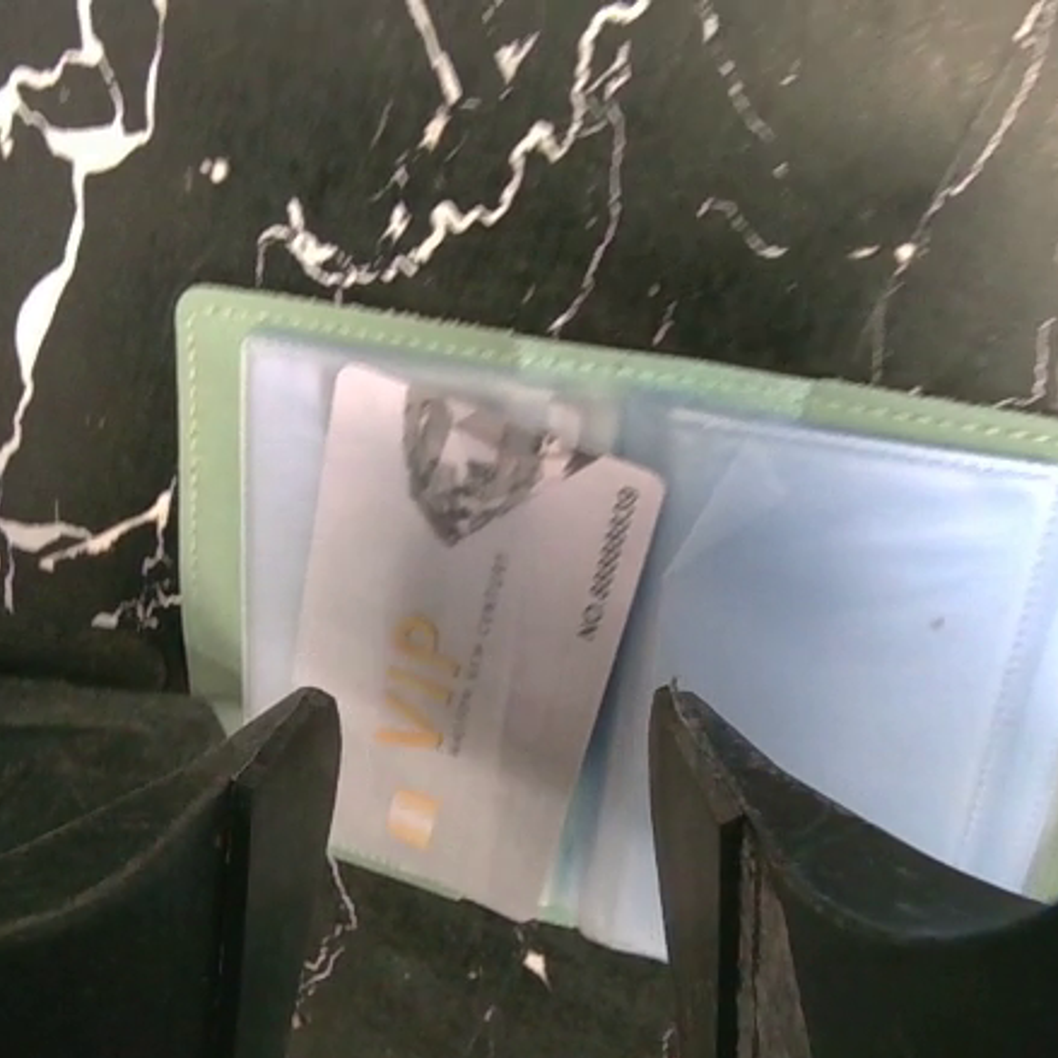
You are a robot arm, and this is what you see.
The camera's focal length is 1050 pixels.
Q: The VIP card width? In cm, please. Round it. Just the number.
A: 5
Q: Which is further into the scene, the marbled table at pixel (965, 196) or the VIP card?
A: VIP card
